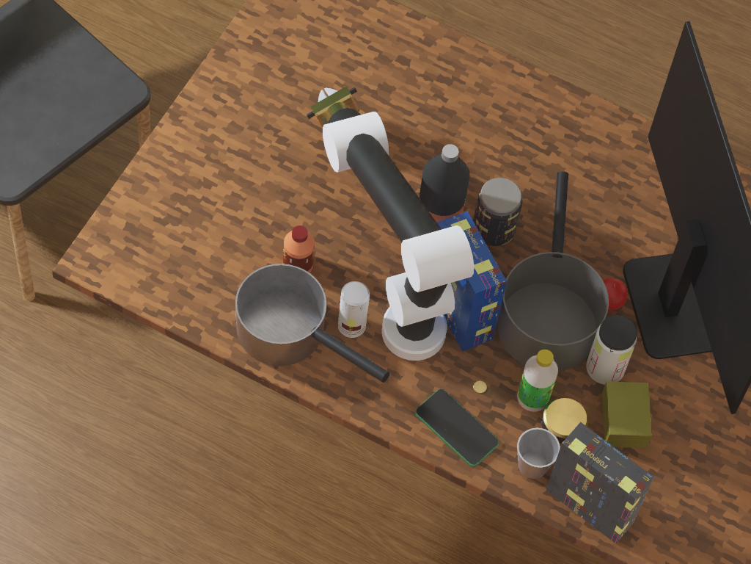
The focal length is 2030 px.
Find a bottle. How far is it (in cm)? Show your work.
Position in the image: (299, 248)
Edge pixels: (284, 247), (314, 249)
Apparent span = sqrt((314 - 284)^2 + (249 - 247)^2) = 30 px
Real span: about 5.7 cm
Depth = focal length * real span / apparent span = 2030 * 5.7 / 30 = 385.7 cm
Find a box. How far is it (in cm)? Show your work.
Position in the image: (598, 482)
Edge pixels: (559, 453), (637, 512)
Apparent span = sqrt((637 - 559)^2 + (512 - 453)^2) = 98 px
Real span: about 17.5 cm
Depth = focal length * real span / apparent span = 2030 * 17.5 / 98 = 362.5 cm
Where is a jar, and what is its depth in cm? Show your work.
Position in the image: (498, 211)
Edge pixels: (476, 206), (519, 217)
Apparent span = sqrt((519 - 476)^2 + (217 - 206)^2) = 44 px
Real span: about 8.4 cm
Depth = focal length * real span / apparent span = 2030 * 8.4 / 44 = 387.5 cm
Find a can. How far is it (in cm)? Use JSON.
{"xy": [353, 309], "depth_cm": 375.4}
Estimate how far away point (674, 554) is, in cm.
368.2
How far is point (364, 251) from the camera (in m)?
3.952
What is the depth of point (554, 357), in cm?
379.2
